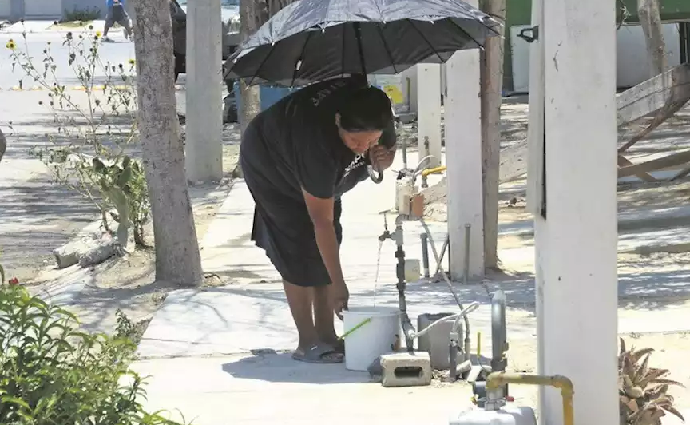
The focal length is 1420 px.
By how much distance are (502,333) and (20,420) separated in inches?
58.6

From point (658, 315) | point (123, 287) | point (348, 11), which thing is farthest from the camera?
point (123, 287)

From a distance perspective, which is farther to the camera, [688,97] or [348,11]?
[688,97]

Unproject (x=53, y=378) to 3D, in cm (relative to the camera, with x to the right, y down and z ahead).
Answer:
(-84, 48, 410)

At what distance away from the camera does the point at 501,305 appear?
4.40 metres

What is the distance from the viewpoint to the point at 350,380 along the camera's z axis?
664 centimetres

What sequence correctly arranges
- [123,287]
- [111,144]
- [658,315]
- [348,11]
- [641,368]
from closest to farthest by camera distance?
[641,368] < [348,11] < [658,315] < [123,287] < [111,144]

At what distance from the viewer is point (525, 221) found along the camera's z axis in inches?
459

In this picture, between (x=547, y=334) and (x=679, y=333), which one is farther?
(x=679, y=333)

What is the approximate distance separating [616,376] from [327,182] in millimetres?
2706

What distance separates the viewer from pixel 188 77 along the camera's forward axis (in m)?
13.8

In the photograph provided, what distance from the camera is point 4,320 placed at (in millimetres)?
4131

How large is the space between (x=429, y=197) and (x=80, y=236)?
3.10 metres

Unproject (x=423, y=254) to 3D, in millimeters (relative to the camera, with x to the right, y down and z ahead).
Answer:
(484, 258, 8767)

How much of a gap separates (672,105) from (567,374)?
27.8ft

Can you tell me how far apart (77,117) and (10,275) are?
1093 cm

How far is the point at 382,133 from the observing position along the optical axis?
6.48 metres

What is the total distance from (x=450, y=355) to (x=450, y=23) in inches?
63.4

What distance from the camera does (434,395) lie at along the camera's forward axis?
20.5ft

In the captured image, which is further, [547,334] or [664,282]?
[664,282]

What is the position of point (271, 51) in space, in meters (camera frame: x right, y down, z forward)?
(-0.37, -0.80, 7.03)

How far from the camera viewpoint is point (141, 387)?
21.4 feet

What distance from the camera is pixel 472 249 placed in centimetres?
891
